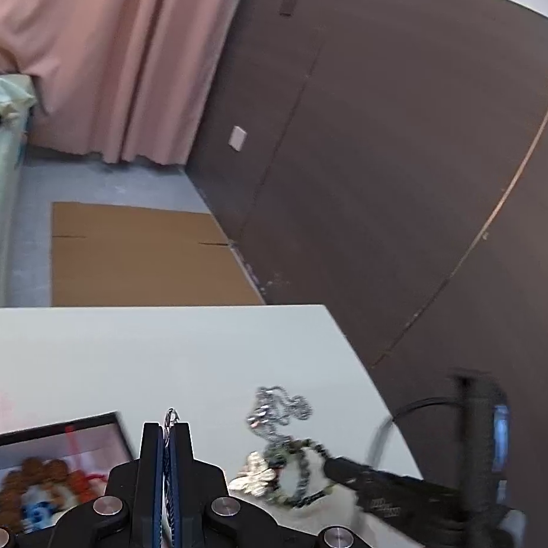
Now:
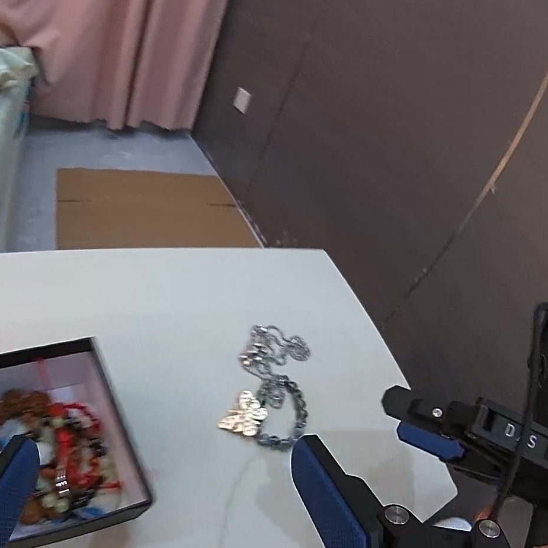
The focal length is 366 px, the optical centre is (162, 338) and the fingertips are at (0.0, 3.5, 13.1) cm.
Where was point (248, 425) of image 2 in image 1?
[257, 486]
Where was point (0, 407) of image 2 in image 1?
[22, 476]
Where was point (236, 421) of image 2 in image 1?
[245, 482]
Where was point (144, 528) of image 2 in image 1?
out of view
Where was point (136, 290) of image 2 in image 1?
[147, 352]
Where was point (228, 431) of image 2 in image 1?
[238, 492]
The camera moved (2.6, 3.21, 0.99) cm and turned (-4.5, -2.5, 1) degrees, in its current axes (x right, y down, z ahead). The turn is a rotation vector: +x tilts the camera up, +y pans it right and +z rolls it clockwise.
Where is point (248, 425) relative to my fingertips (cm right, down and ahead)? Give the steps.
Match in image 1: (257, 486)
Lens distortion: too large to triangulate
Depth: about 28.7 cm
Right of the camera: about 7.0 cm
Down from the camera: about 7.1 cm
Offset = (right, down, depth) - fingertips = (7.0, 7.1, 28.7) - (0.0, 3.5, 13.1) = (7.0, 3.6, 15.6) cm
Would closing now pinch that exact spot? no
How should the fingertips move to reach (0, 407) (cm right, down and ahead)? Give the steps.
Match in image 1: (22, 476)
Lens distortion: significant, but it mostly cancels in the depth
Corrected for the turn = (22, 476) rotated by (4.5, 2.5, -1) degrees = (45, 444)
Parallax in x = 45 - 0 = 45 px
Pixels from centre = 45 - 162 = -117 px
Depth = (focal length * move right - pixels from centre * move ahead) / parallax = (366 * 2.6 - (-117) * 0.99) / 45 = (951.6 - (-115.83)) / 45 = 1067.43 / 45 = 23.7 cm
Right of the camera: about -11.5 cm
Down from the camera: about 4.9 cm
Offset = (right, down, depth) - fingertips = (-11.5, 4.9, 23.7) - (0.0, 3.5, 13.1) = (-11.5, 1.4, 10.6) cm
Would closing now pinch that exact spot? no
